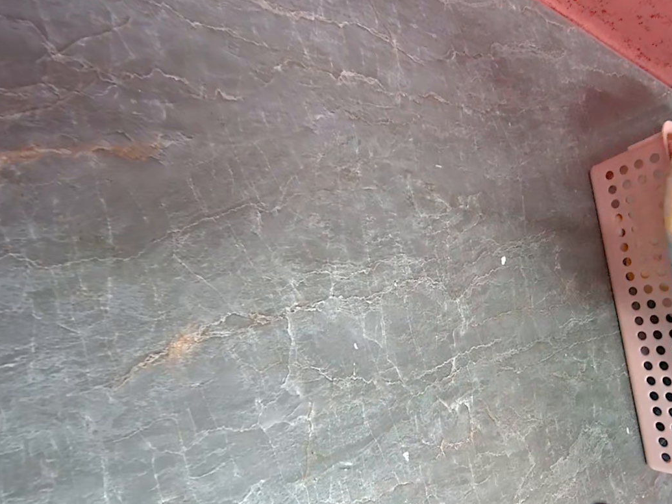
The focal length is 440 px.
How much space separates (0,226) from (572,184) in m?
0.476

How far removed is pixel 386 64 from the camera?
0.353m

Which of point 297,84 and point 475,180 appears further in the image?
point 475,180

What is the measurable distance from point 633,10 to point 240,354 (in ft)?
1.991

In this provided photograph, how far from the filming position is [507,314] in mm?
369

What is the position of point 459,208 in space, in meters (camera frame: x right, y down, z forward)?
(0.105, -0.034, 0.364)

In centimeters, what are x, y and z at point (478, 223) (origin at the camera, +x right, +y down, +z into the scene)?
(12.4, -2.2, 37.1)

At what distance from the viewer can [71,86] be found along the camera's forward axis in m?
0.239

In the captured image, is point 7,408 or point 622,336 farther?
point 622,336

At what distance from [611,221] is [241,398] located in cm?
42.2

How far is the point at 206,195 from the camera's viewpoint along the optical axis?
26.1cm

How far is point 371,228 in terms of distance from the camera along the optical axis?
1.031 ft

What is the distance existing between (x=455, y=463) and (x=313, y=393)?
0.420 feet

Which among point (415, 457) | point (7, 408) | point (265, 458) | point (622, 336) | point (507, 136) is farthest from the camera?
point (622, 336)

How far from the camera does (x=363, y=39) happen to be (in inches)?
13.64

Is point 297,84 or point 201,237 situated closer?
point 201,237

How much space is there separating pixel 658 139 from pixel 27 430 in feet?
1.727

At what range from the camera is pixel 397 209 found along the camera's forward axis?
32.9cm

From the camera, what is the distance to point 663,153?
407 mm

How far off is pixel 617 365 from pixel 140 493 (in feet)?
1.490

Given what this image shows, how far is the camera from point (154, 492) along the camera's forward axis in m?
0.216

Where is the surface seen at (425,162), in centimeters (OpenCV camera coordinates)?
(7.4, -6.7, 35.4)

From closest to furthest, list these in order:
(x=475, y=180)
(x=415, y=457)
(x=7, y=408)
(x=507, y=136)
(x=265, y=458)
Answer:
(x=7, y=408) → (x=265, y=458) → (x=415, y=457) → (x=475, y=180) → (x=507, y=136)
